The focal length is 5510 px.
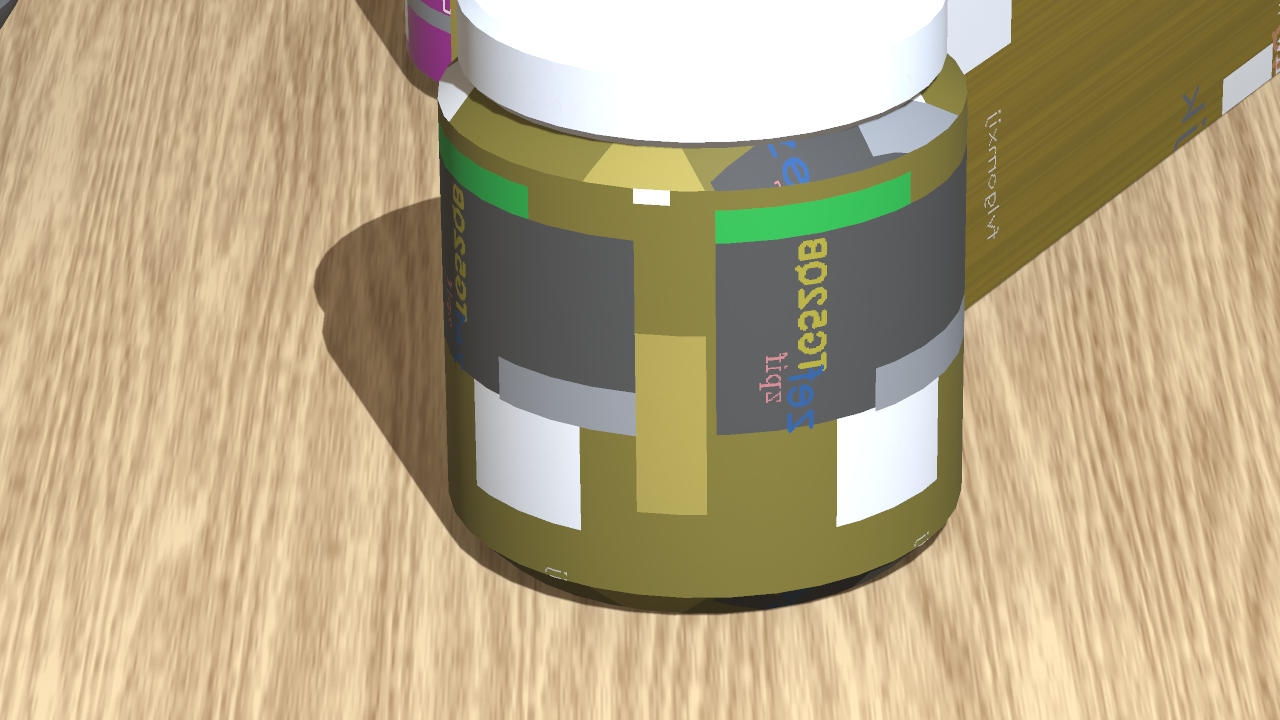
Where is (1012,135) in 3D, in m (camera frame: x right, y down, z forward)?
(0.070, -0.042, 1.030)

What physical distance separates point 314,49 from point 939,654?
0.30m

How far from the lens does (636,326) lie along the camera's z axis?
35.15 inches

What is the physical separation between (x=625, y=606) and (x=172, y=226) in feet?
0.61

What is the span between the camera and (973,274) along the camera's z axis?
1.03 meters

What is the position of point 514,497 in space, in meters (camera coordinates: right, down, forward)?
(-0.021, 0.023, 0.919)

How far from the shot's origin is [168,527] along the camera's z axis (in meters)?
0.95

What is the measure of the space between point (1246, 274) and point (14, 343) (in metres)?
0.23

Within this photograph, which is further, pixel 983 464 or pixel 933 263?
pixel 983 464

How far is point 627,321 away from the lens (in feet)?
2.93

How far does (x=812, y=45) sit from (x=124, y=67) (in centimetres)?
29.5

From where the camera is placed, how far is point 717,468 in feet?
2.96

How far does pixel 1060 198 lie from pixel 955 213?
14.2cm

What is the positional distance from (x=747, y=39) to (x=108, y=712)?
15.0cm

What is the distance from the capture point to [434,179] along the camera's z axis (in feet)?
3.58

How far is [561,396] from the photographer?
0.90 m

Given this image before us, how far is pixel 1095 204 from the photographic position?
107.0 centimetres

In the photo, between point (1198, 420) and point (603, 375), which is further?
point (1198, 420)

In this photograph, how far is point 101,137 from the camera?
43.77 inches

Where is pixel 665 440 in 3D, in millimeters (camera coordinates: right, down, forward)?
(4, 13, 901)

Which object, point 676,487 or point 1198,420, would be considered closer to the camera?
point 676,487
